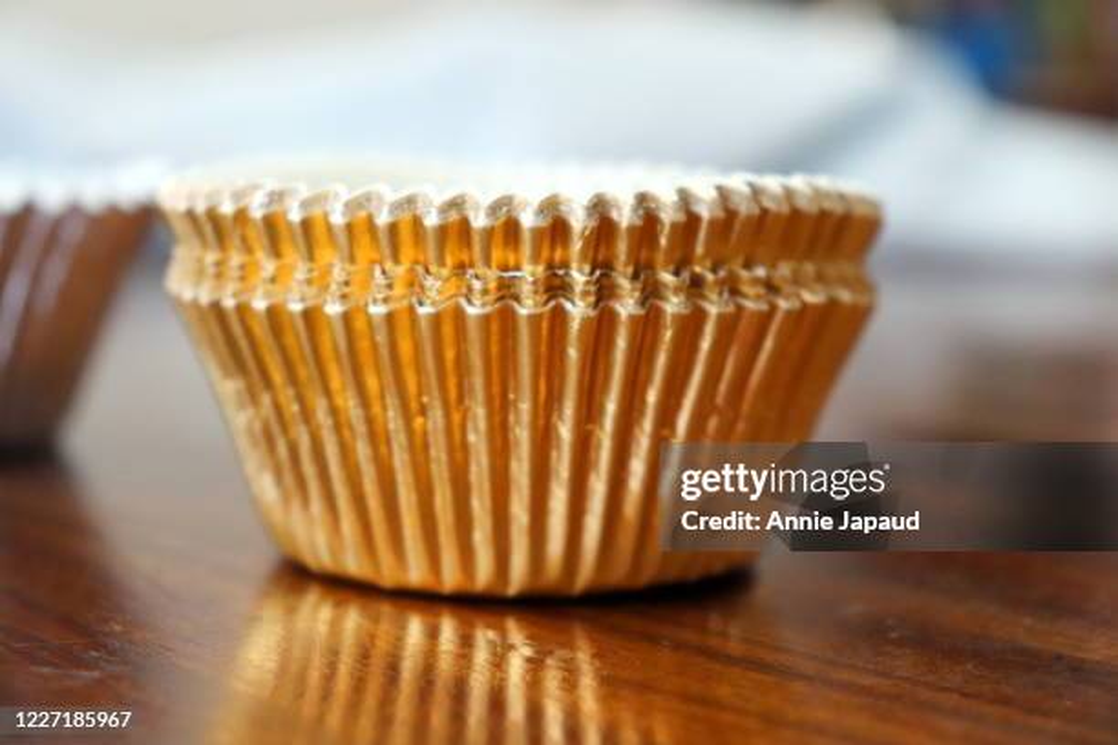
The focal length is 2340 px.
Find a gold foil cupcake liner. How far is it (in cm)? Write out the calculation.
Pixel: (497, 397)
Edge pixels: (223, 402), (826, 391)
Apparent span = √((826 − 223)² + (402 − 391)²) = 603 px
Actual span ≈ 5.7 cm
Distance = focal length × actual span / apparent span = 2340 × 5.7 / 603 = 22.1 cm
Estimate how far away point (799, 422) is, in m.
0.235
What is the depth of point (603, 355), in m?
0.215
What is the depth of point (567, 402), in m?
0.216
